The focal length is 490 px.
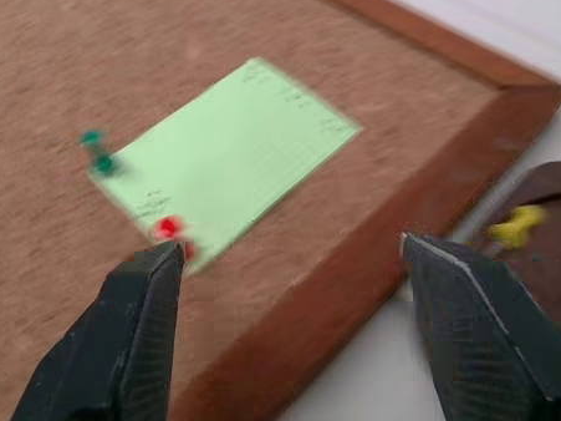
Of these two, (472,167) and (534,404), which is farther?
(472,167)

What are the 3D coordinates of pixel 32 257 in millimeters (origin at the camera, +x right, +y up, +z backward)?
(-71, -13, -136)

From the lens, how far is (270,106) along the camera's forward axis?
174 millimetres

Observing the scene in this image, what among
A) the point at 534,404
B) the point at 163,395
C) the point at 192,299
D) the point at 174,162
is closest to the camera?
the point at 534,404

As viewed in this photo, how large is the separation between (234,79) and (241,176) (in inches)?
1.83

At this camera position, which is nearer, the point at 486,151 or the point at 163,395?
the point at 163,395

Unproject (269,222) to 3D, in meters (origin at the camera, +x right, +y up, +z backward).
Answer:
(-0.003, -0.004, -0.147)

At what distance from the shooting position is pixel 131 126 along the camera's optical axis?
16.7 cm

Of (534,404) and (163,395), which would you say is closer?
(534,404)

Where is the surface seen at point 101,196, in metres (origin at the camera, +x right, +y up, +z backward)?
(-0.056, 0.004, -0.149)

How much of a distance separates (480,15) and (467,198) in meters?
0.122

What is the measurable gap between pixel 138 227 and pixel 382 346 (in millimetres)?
77

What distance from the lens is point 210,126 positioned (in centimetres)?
16.7

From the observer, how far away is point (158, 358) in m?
0.079

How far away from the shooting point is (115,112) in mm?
170

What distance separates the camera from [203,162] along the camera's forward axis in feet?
0.518

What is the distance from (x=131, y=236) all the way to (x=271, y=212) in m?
0.042

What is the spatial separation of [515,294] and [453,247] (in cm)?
2.1

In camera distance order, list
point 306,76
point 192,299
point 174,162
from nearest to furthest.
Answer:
point 192,299 < point 174,162 < point 306,76

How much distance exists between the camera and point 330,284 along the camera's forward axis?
0.134 m

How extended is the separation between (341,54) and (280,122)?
45 millimetres

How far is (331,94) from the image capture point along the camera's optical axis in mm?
179

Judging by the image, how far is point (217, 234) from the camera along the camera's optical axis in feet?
0.469
